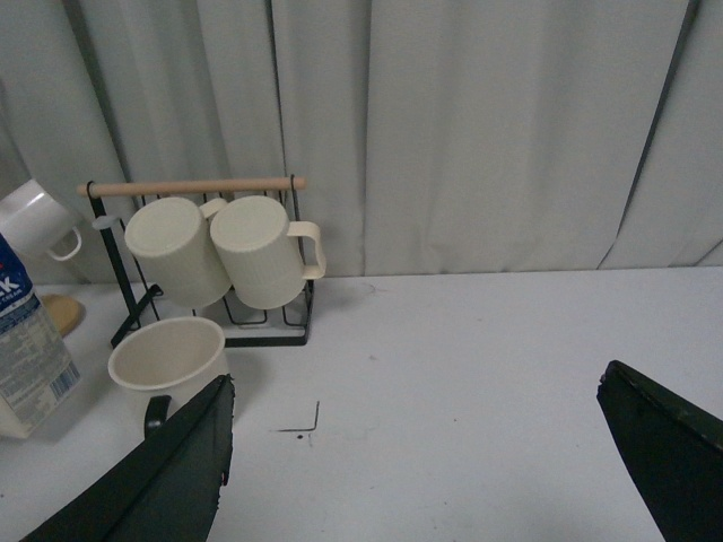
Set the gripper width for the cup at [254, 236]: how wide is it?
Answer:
9.6 cm
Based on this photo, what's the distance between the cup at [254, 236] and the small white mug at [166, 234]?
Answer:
8.4 cm
